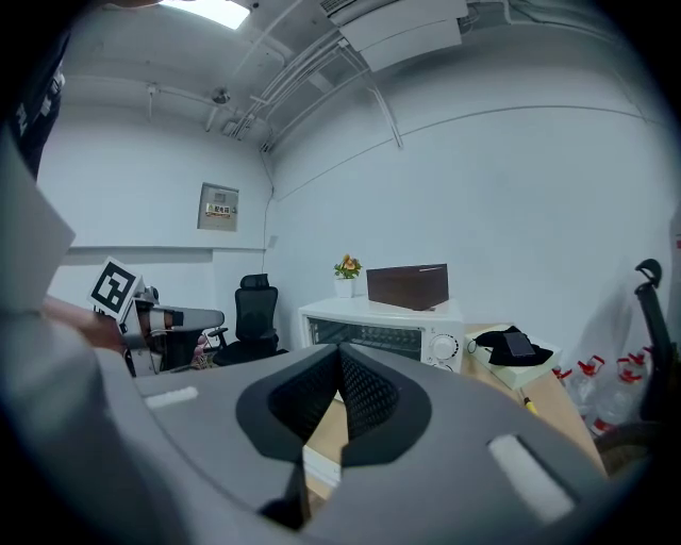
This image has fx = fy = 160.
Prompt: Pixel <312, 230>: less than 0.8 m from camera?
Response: no

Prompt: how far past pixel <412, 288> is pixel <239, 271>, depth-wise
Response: 1.39 m

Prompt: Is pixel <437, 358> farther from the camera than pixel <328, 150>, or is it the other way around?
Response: pixel <328, 150>

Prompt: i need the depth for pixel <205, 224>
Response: 1.46 m

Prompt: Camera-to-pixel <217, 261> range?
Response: 1.56 m

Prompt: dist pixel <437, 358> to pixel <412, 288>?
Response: 0.15 m

